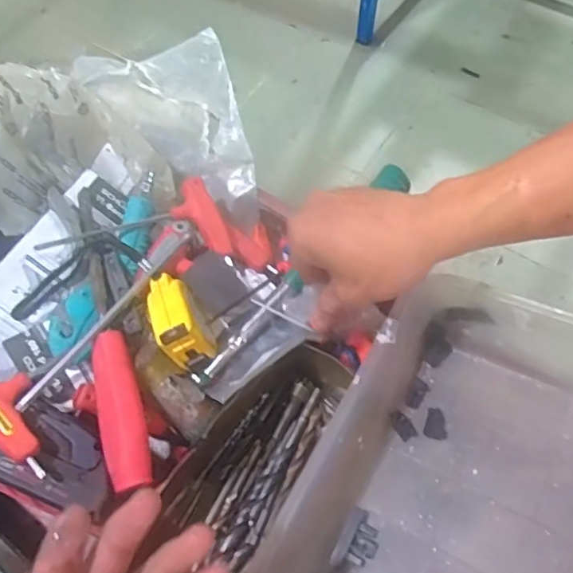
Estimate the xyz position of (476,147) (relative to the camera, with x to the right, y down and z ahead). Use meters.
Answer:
(0.504, -0.369, 1.491)

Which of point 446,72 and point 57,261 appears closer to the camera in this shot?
point 57,261

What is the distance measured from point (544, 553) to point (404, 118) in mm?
1319

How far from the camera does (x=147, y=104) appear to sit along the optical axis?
1.782 feet

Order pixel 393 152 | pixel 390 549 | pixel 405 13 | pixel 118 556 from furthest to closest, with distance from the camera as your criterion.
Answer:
pixel 405 13 > pixel 393 152 > pixel 390 549 > pixel 118 556

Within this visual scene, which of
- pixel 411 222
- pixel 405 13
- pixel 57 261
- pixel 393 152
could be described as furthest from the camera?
pixel 405 13

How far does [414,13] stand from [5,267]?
159.2 centimetres

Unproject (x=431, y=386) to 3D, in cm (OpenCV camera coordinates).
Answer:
(11.8, 8.1, 46.4)

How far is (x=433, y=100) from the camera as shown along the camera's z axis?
1574mm

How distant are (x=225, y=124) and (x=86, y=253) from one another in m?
0.18

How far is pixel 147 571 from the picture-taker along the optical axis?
0.890 ft

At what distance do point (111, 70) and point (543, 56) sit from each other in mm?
1533

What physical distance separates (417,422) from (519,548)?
0.11m

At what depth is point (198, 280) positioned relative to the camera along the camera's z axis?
45.7 centimetres

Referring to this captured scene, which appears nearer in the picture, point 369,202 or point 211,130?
point 369,202

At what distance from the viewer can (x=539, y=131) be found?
1.50m

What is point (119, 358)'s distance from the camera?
41.6 cm

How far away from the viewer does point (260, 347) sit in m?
0.47

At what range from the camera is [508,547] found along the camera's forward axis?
39.3cm

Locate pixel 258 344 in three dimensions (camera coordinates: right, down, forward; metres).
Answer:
(-0.023, 0.047, 0.467)

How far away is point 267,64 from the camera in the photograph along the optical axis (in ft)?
5.41

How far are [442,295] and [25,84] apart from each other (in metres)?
0.38
